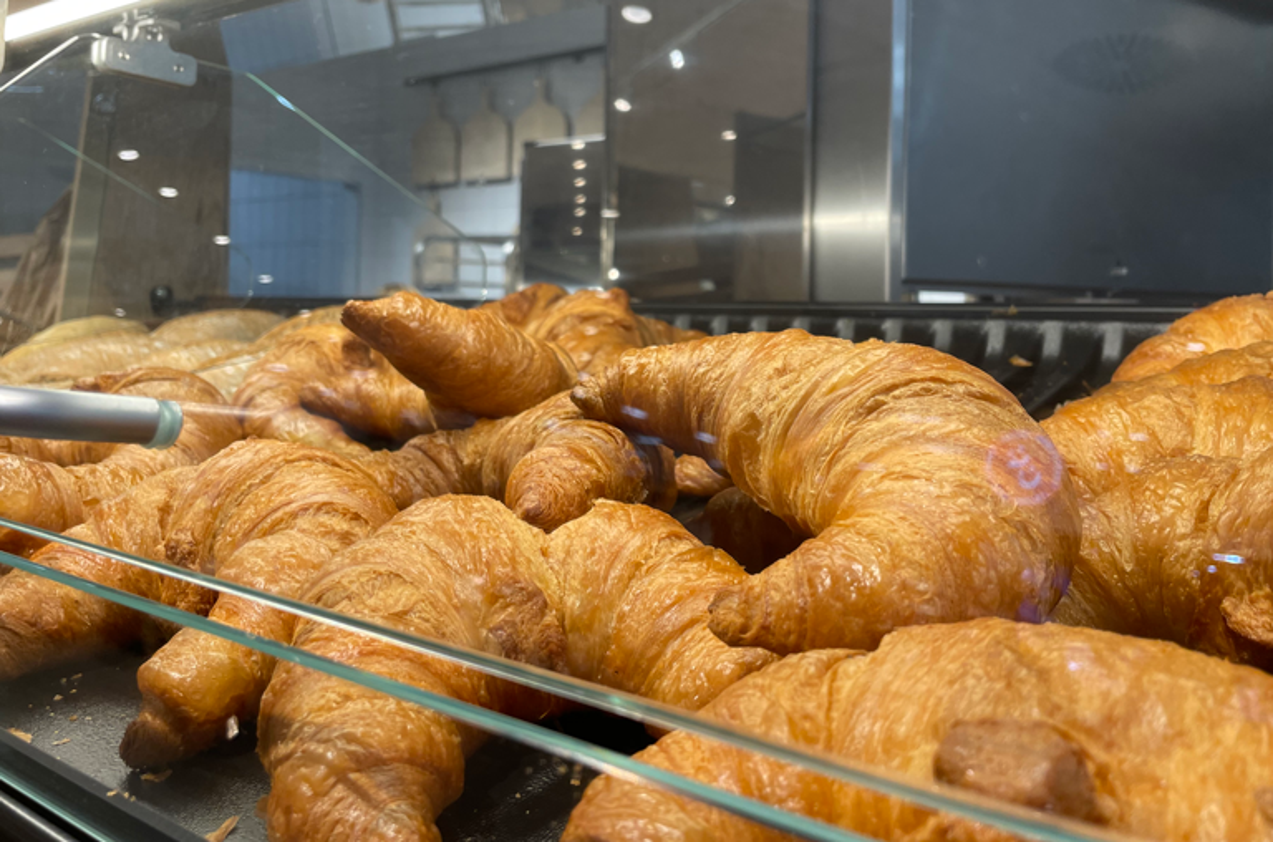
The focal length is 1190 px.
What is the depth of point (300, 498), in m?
0.418
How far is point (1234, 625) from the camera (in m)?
0.308
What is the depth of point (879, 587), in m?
0.296
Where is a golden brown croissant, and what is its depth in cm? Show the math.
Position in the image: (862, 479)
Edge pixels: (599, 375), (1066, 569)
Apparent size = sqrt((1066 - 599)**2 + (569 - 375)**2) = 506 px
True size ~ 14.0 cm
Depth = focal length * true size / apparent size = 1190 * 14.0 / 506 = 32.9 cm
